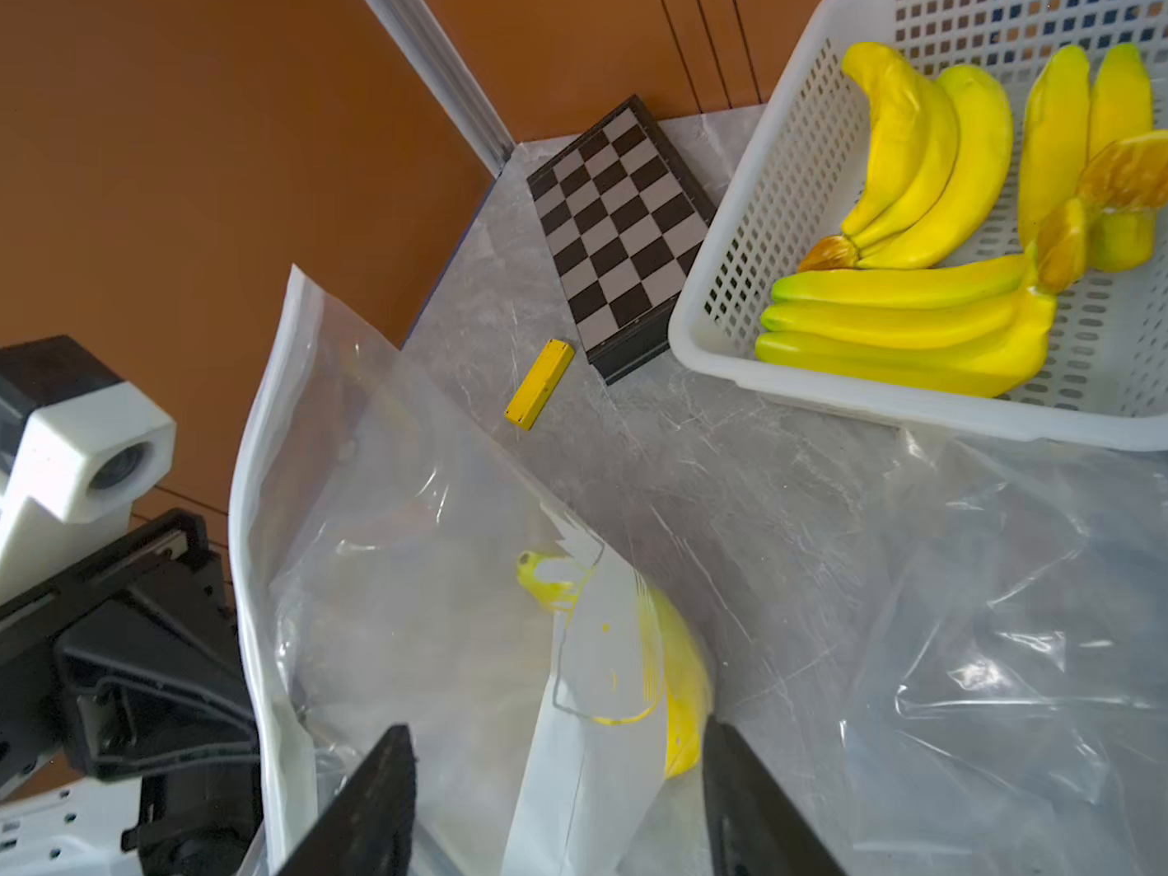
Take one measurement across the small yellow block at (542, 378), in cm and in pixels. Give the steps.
Actual size: about 9.4 cm
Opposite edges: (515, 424), (565, 342)
Size in pixels = sqrt((565 - 515)^2 + (424 - 342)^2) = 96 px
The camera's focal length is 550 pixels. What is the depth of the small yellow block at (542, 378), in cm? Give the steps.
Distance = focal length * actual size / size in pixels = 550 * 9.4 / 96 = 53.9 cm
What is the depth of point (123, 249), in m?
0.57
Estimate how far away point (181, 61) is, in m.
0.57
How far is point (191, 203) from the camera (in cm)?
60.3
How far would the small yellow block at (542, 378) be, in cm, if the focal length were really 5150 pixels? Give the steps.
Distance = focal length * actual size / size in pixels = 5150 * 9.4 / 96 = 504.3 cm
